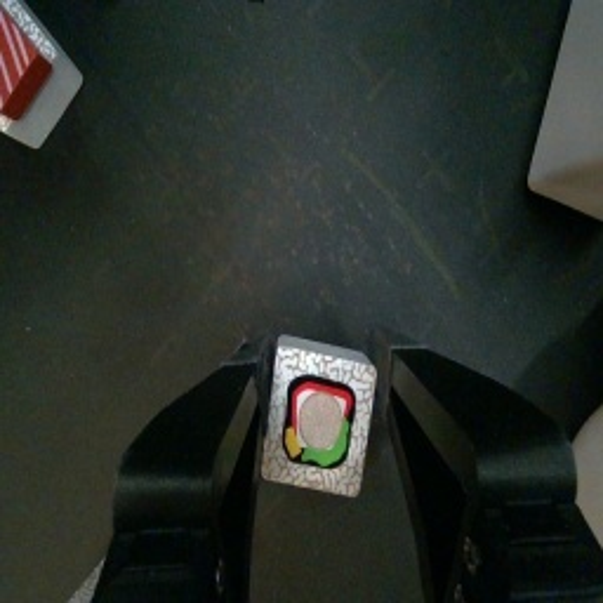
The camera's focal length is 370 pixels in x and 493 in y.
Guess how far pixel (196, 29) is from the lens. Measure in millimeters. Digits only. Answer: 179
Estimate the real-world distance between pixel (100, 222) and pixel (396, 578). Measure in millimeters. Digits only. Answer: 196
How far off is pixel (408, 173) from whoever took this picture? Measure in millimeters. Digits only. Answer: 178
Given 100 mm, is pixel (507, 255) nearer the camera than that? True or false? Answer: False
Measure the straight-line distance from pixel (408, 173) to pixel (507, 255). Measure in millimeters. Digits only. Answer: 56
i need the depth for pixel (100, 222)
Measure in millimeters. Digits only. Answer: 180
